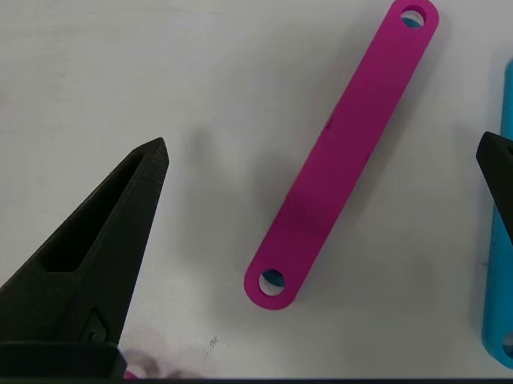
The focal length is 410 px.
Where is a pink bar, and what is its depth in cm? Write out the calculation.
Pixel: (326, 181)
Edges: (317, 139), (365, 164)
Apparent span = sqrt((365 - 317)**2 + (164 - 139)**2) = 54 px
Real span ~ 1.9 cm
Depth = focal length * real span / apparent span = 410 * 1.9 / 54 = 14.4 cm
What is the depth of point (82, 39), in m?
0.168
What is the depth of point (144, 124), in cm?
16.2
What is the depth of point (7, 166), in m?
0.161
